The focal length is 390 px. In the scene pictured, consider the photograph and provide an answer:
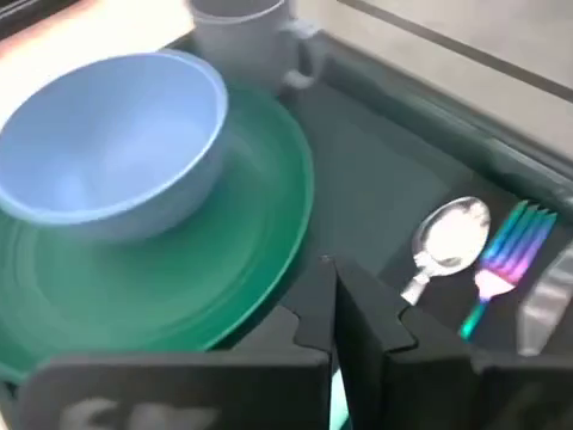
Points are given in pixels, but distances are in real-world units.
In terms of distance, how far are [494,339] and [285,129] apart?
0.641 feet

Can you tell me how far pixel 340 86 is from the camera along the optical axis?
35.7cm

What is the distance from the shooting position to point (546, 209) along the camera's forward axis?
0.851ft

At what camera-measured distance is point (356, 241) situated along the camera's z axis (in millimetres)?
273

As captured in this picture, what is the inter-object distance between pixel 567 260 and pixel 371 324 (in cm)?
23.2

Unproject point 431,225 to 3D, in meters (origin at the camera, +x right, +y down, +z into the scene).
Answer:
(0.101, 0.007, 0.267)

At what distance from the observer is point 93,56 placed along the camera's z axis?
429 mm

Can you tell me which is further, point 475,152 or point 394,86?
point 394,86

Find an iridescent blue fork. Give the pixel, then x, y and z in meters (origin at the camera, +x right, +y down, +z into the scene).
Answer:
(504,265), at (0.139, 0.032, 0.242)

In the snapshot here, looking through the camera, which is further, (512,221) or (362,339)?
(512,221)

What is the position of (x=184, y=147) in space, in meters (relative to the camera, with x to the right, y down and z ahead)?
(-0.077, -0.051, 0.297)

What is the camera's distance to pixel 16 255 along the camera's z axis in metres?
0.284

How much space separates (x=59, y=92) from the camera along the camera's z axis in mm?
280

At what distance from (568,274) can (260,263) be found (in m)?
0.193

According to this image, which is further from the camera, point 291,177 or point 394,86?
point 394,86

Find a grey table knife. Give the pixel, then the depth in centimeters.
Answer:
(556, 287), 23.1 centimeters

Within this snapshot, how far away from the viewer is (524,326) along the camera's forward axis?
221 millimetres

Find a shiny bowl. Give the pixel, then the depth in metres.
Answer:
[108,137], 0.305 metres

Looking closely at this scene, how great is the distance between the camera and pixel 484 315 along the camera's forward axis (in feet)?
0.747

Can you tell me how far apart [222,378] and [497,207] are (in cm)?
27.7
